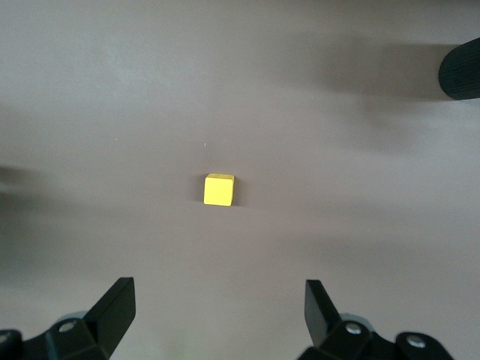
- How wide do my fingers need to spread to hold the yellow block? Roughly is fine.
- 5 cm
